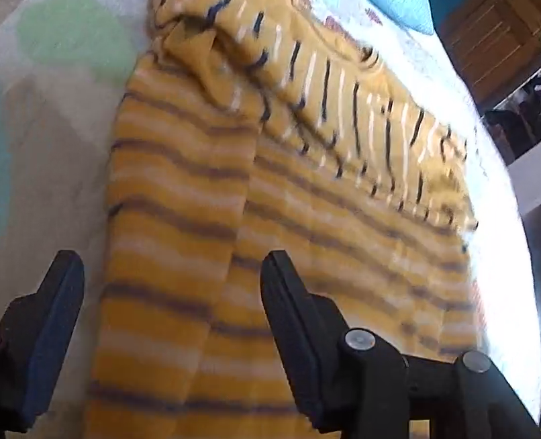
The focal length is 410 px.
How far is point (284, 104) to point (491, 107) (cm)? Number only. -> 266.3
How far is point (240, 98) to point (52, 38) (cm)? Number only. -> 12.9
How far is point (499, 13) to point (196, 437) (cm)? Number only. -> 337.1
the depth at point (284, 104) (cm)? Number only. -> 29.0
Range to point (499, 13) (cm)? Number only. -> 251.7
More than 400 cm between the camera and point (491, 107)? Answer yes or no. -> No
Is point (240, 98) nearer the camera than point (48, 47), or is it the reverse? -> point (48, 47)
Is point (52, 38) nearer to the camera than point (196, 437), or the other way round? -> point (196, 437)
